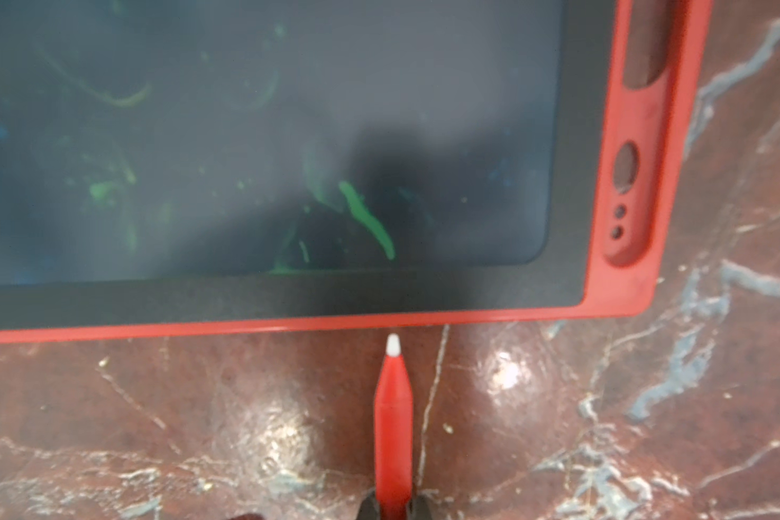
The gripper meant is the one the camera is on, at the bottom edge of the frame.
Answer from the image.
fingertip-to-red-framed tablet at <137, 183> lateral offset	5.1 cm left
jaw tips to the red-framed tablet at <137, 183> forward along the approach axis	1.0 cm
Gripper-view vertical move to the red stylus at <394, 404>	up
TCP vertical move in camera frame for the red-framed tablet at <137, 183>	up
